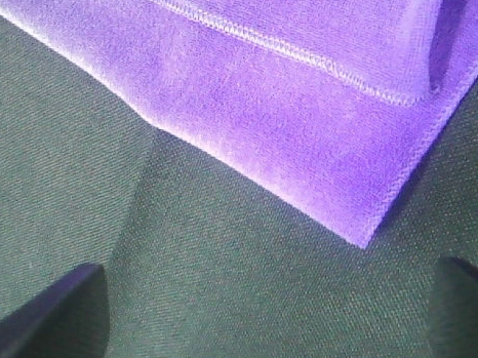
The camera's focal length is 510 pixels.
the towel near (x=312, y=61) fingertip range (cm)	13.2
